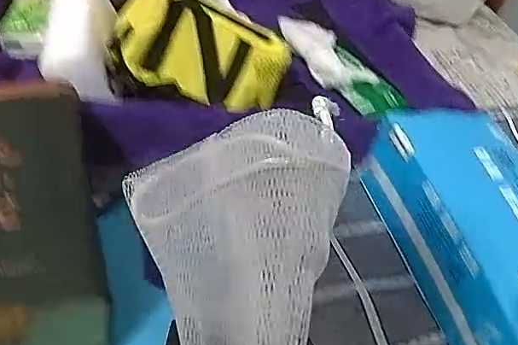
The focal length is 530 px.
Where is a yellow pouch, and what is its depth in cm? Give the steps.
Location: (201, 55)
Opposite edges: (115, 16), (276, 95)
Size in pixels = √((276 - 115)² + (95 - 16)²) = 179 px
Actual size ≈ 11.2 cm
Depth = focal length × actual size / size in pixels = 530 × 11.2 / 179 = 33.2 cm
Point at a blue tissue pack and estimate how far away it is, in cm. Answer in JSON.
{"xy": [483, 251], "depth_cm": 23.4}
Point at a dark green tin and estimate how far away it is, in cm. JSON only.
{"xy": [5, 234], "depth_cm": 17.9}
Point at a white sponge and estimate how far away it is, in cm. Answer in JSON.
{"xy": [78, 33], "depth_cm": 27.4}
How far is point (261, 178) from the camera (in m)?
0.109
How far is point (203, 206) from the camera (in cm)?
10.9
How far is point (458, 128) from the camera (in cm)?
28.7
